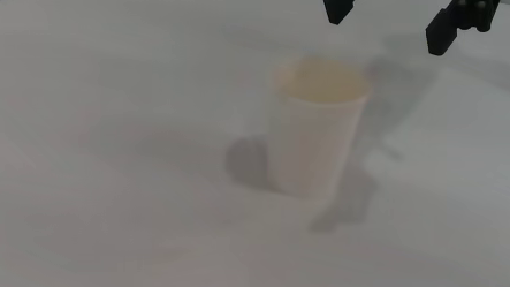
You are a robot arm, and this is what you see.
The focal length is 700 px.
Q: How far should the jaws open to grab the cup (inches)?
A: 2.4in
Q: The cup is how far from the camera (inches)?
A: 17.8in
Q: Need the cup's length. Give it in inches.
A: 4.0in
